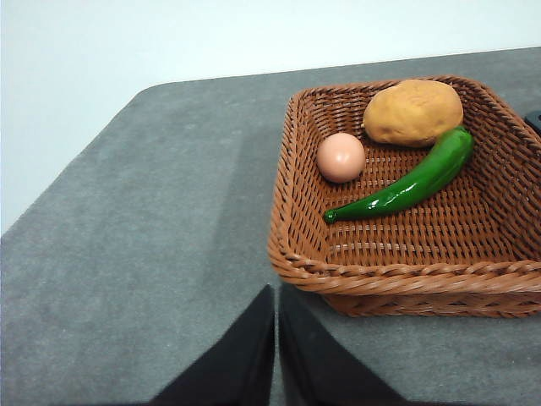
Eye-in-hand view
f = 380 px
I'm trying to figure out if the spot at pixel (308,233) or the spot at pixel (440,68) is closer to the camera. Which? Return JSON.
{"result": "spot at pixel (308,233)"}
Along the camera's viewing axis, how much farther is the spot at pixel (401,16) than the spot at pixel (483,206) in cm? Return JSON.
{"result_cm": 35.4}
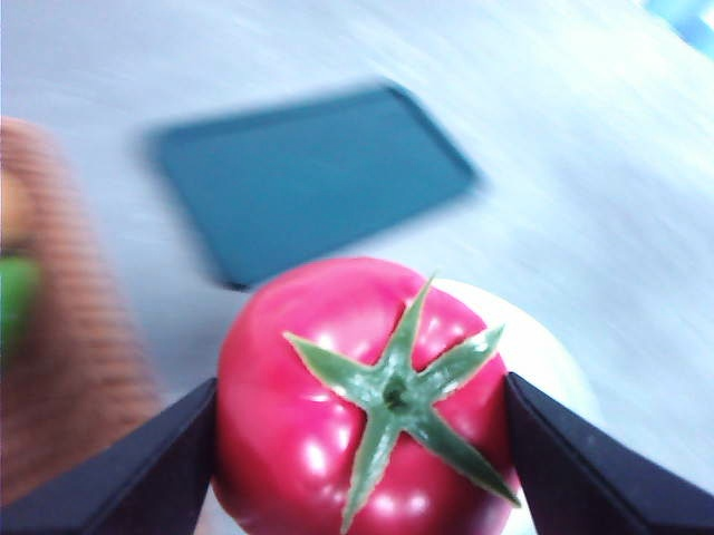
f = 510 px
I'm trying to figure out if the spot at pixel (104,22) or the spot at pixel (664,482) is closer to the camera. Which? Return JSON.
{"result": "spot at pixel (664,482)"}
